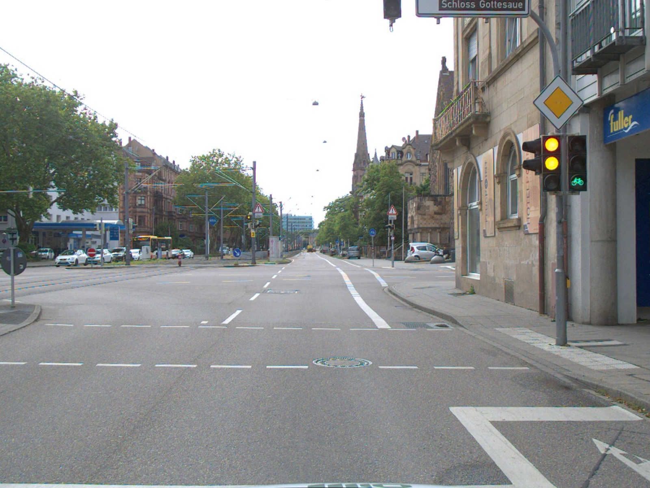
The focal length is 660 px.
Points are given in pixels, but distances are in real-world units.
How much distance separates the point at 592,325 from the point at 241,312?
293 inches

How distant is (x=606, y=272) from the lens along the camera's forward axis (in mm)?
12101

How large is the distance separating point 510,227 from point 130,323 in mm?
9127

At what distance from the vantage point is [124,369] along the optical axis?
786 centimetres

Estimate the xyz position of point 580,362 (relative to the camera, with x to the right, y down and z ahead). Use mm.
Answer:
(3273, 1453, 8418)

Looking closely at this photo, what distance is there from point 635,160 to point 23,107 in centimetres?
6452

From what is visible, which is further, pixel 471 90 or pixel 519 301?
pixel 471 90

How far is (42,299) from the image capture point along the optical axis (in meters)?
17.7

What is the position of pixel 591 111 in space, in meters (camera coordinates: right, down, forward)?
(4.99, -2.36, 12.26)

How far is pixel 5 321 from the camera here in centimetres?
1185

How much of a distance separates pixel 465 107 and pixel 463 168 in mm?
2575

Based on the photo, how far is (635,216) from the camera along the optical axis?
12.3m

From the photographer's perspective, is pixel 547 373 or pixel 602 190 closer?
pixel 547 373

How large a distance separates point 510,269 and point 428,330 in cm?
494

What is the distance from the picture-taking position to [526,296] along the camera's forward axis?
14899 millimetres

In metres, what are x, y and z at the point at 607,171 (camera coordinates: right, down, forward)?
(5.22, -1.28, 12.12)

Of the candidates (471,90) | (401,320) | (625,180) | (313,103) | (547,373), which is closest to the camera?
(547,373)

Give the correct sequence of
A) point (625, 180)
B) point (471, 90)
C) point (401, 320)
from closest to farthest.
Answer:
1. point (625, 180)
2. point (401, 320)
3. point (471, 90)

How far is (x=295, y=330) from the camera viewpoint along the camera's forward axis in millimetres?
11906

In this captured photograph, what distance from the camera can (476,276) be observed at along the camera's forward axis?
1989 cm

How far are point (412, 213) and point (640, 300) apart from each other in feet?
207

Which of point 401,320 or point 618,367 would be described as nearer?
point 618,367

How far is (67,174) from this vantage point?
2770 inches
